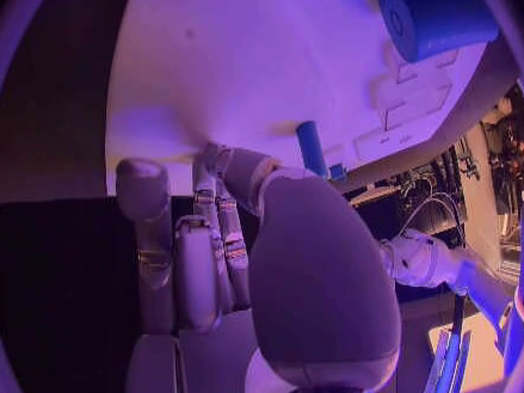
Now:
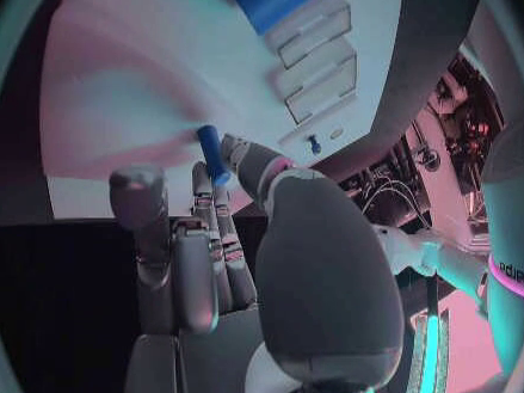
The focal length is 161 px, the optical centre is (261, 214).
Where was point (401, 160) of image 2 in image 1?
[448, 168]
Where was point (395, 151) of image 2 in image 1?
[443, 157]
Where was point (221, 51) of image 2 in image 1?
[347, 49]
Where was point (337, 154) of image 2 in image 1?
[395, 154]
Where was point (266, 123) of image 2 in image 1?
[353, 122]
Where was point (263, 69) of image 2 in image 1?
[370, 77]
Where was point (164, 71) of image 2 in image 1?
[286, 52]
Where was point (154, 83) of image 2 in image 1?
[271, 62]
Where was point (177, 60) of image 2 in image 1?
[304, 45]
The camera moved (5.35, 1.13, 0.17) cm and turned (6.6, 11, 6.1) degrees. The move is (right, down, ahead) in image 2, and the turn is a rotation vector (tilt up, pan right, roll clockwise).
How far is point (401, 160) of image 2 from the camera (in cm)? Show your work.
In image 1: (448, 168)
Lens distortion: too large to triangulate
Estimated depth ≈ 51.4 cm
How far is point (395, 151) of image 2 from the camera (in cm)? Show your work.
In image 1: (443, 157)
Lens distortion: too large to triangulate
Estimated depth ≈ 52.9 cm
